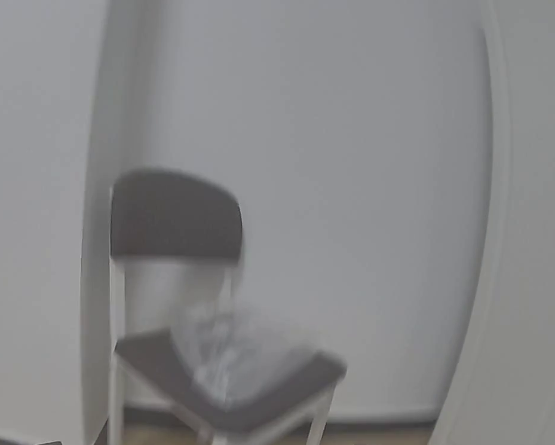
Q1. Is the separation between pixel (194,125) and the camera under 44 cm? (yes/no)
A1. no

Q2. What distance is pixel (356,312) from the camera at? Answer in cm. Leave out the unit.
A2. 99.5

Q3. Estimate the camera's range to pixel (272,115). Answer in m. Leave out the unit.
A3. 0.934

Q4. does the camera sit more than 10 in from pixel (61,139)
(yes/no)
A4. yes

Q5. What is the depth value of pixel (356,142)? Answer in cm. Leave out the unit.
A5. 99.5

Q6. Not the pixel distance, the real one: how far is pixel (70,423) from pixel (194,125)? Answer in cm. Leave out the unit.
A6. 87.5

